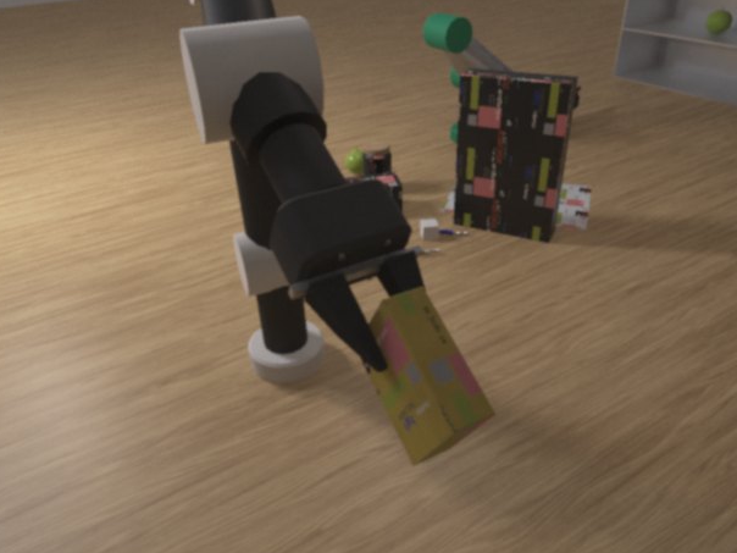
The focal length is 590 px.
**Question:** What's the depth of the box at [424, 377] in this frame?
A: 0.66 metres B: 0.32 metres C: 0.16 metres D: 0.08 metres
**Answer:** B

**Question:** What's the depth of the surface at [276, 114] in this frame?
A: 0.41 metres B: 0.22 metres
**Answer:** A

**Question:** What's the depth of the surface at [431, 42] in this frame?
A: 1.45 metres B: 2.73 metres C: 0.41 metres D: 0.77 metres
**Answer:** A

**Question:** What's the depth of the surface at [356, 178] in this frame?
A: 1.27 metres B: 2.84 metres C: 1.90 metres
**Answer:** A

